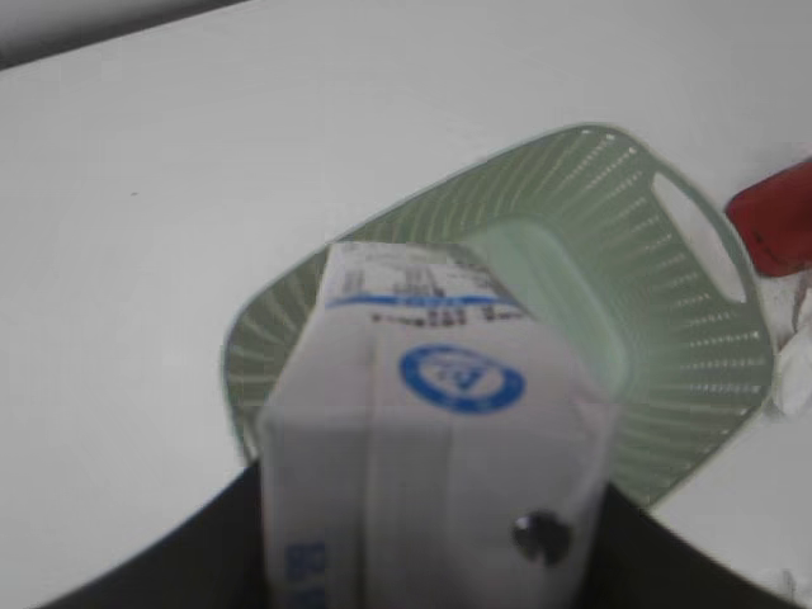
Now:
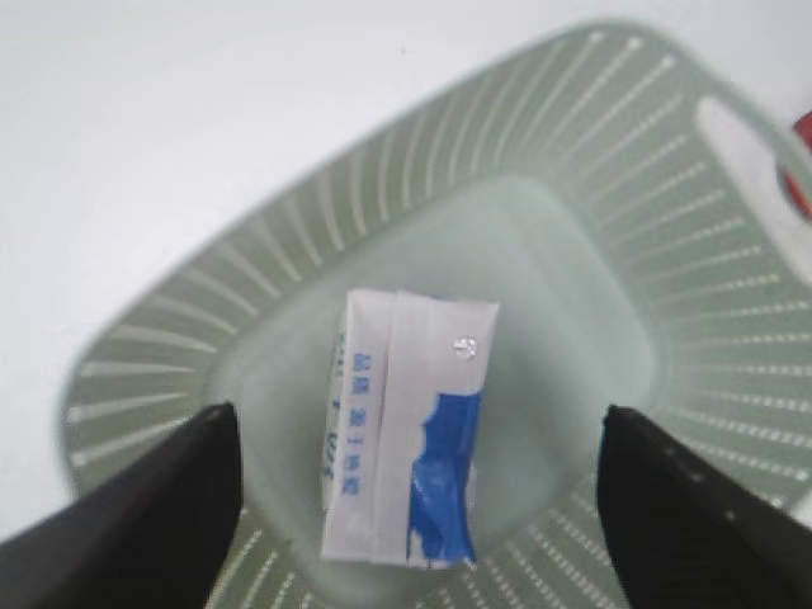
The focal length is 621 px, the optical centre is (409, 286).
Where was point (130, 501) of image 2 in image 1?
on the gripper
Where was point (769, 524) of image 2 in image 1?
on the gripper
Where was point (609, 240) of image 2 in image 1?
[591, 270]
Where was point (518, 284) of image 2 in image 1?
[523, 300]
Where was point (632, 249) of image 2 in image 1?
[608, 276]
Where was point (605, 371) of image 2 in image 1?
[588, 367]
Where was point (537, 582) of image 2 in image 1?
hidden
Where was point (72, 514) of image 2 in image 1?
on the gripper
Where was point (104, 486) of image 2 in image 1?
on the gripper
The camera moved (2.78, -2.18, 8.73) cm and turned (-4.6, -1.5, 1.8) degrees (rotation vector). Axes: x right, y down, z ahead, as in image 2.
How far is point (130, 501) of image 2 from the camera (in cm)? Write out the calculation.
In image 1: it moves with the camera, so can't triangulate
Estimated depth ≈ 8.4 cm
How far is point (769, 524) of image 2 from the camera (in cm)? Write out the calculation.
In image 1: it moves with the camera, so can't triangulate
Estimated depth ≈ 7.9 cm
